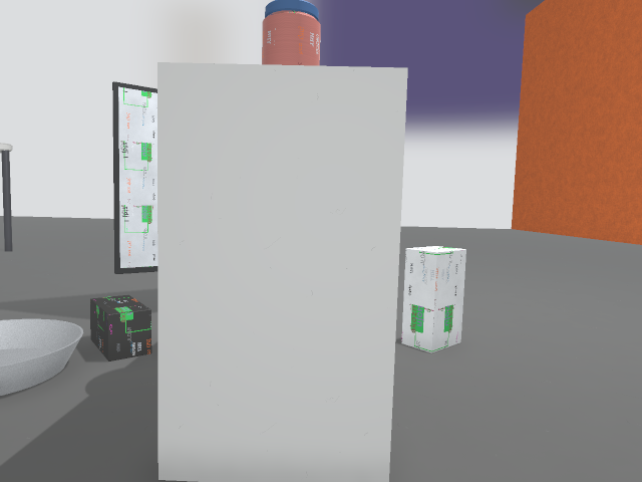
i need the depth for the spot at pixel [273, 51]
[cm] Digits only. 57.0
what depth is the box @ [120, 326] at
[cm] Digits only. 67.7
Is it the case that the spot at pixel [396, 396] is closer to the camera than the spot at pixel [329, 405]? no
